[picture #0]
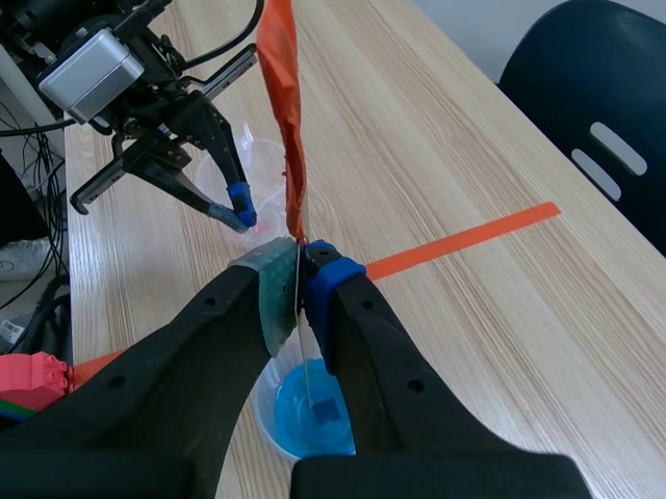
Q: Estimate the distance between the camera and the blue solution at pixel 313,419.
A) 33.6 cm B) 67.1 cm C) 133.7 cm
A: A) 33.6 cm
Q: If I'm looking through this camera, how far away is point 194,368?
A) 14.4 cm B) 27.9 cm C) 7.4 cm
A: C) 7.4 cm
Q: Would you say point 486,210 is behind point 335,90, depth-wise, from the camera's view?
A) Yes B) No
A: B) No
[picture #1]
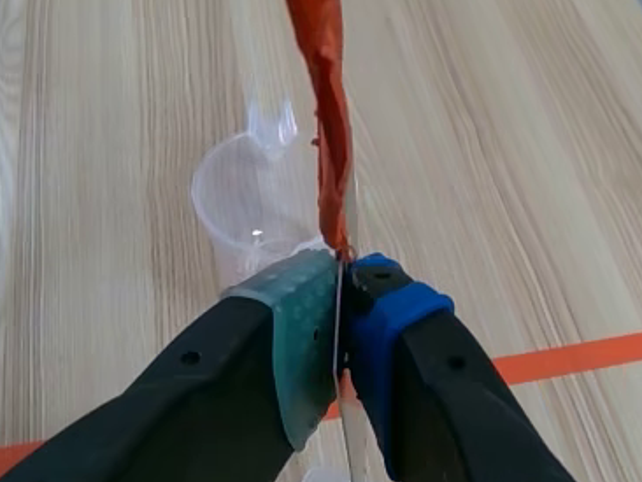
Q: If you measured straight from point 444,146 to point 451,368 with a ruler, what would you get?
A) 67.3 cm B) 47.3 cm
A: B) 47.3 cm
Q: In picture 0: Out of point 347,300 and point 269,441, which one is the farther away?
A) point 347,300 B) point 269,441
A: B) point 269,441
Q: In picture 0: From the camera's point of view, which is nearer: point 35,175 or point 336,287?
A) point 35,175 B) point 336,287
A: B) point 336,287
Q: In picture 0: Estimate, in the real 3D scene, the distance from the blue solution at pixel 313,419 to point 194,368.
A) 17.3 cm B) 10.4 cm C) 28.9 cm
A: C) 28.9 cm
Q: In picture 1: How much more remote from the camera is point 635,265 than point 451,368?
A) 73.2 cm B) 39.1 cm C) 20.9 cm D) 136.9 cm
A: B) 39.1 cm
